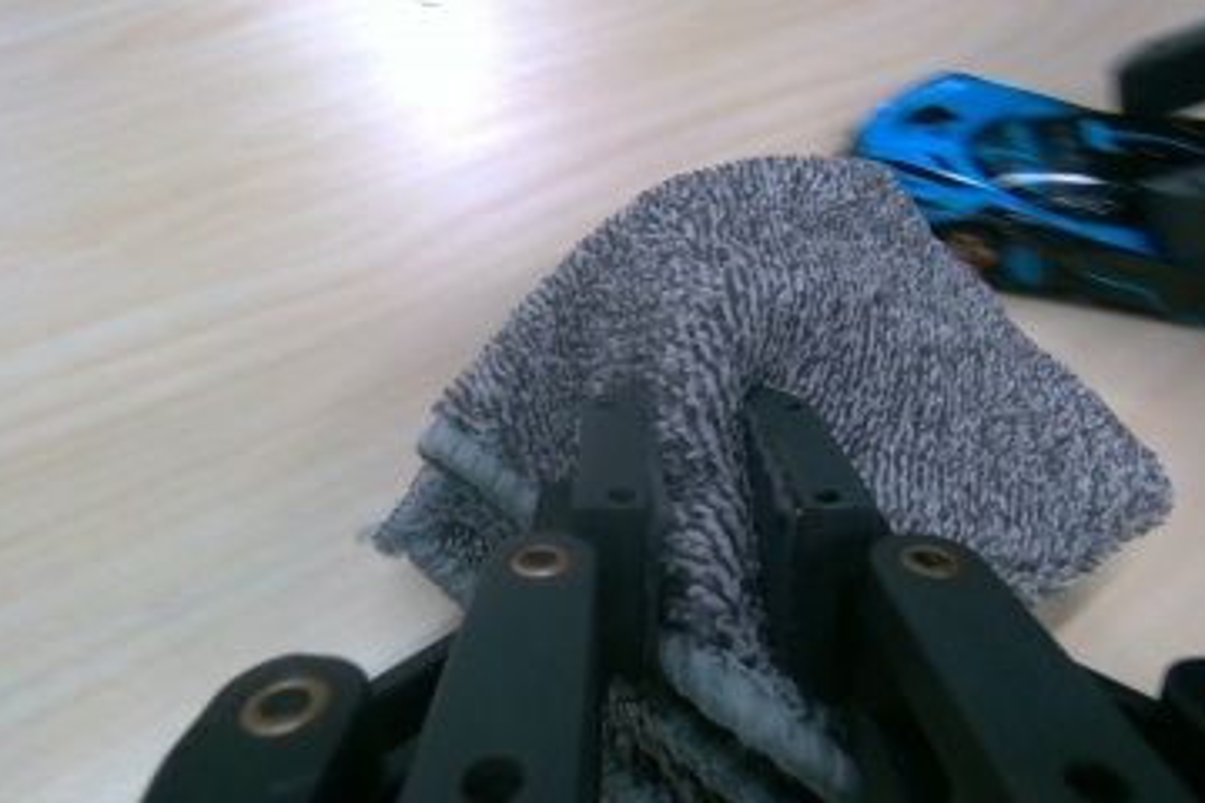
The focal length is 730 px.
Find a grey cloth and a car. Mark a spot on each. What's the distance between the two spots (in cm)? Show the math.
Grey cloth: at (771, 276), depth ≈ 10.1 cm
Car: at (1022, 168), depth ≈ 20.5 cm
Gap in the image plane ≈ 10.5 cm
Depth gap = 20.5 − 10.1 = 10.4 cm
Total distance = √(gap in the image plane² + depth gap²) = √(10.5² + 10.4²) = 14.8 cm
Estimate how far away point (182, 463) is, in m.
0.161
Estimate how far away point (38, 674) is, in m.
0.137
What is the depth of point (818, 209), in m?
0.119
